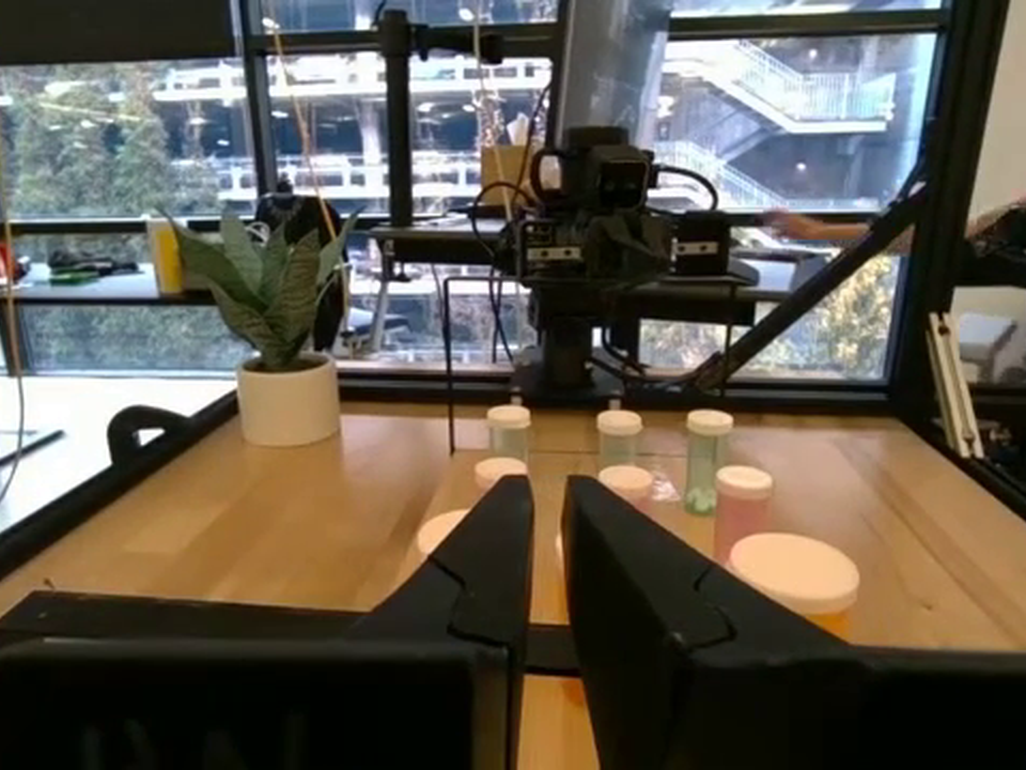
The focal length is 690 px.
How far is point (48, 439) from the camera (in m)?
2.886
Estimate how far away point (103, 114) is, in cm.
315.0
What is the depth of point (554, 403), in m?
0.753
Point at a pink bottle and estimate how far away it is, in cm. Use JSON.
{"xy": [744, 484], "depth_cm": 33.8}
